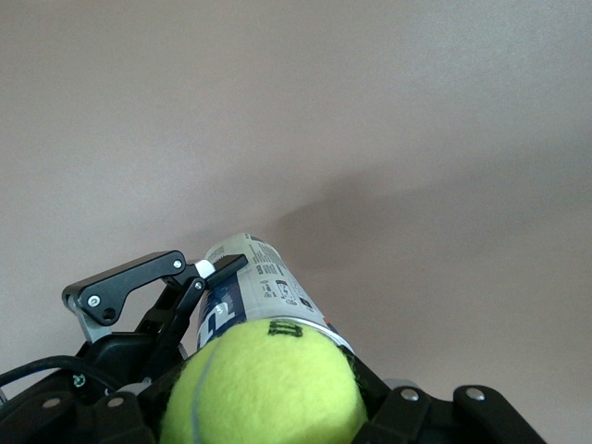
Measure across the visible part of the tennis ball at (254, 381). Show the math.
Real size: about 5.5 cm
Edge pixels: (177, 381), (354, 381)
Size in the image = 354 - 177 = 177 px
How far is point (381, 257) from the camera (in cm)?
37.2
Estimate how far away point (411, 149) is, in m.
0.336
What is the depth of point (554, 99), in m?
0.301
